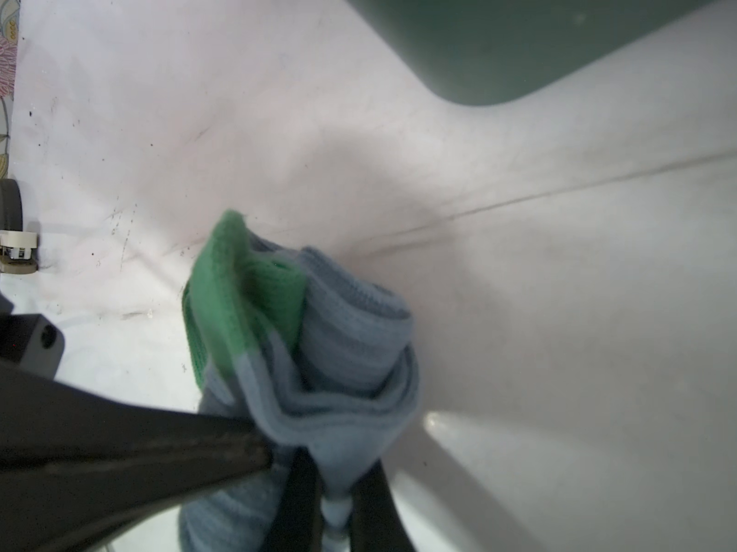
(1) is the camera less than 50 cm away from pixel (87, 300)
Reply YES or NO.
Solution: YES.
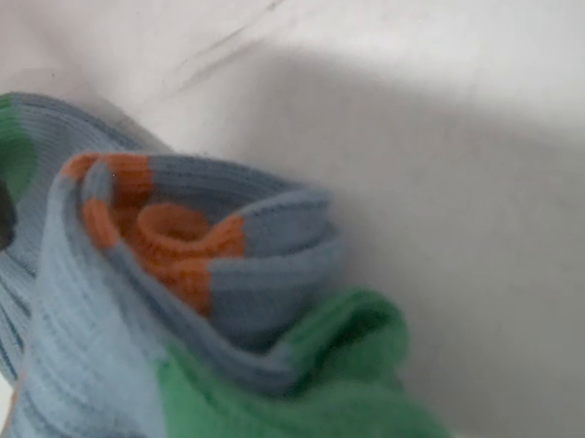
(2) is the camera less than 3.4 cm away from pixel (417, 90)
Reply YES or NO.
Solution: NO.
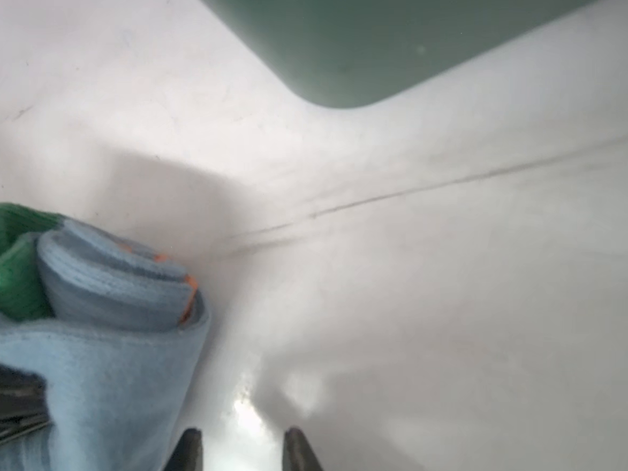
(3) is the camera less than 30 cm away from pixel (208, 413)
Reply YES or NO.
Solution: YES.
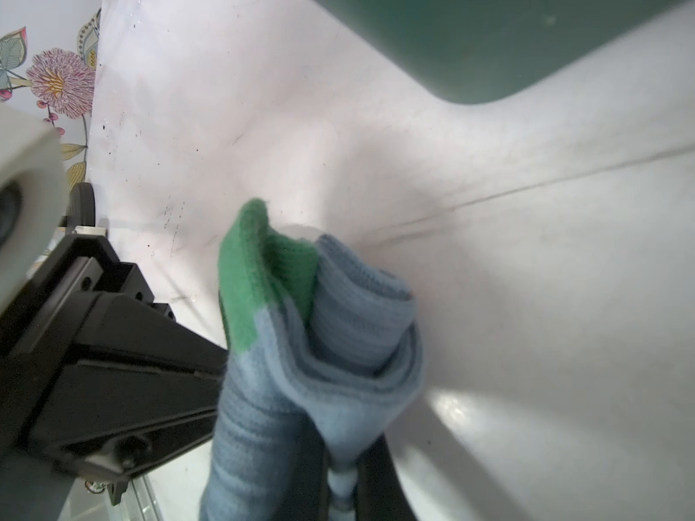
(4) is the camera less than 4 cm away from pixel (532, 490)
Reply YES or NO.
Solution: NO.
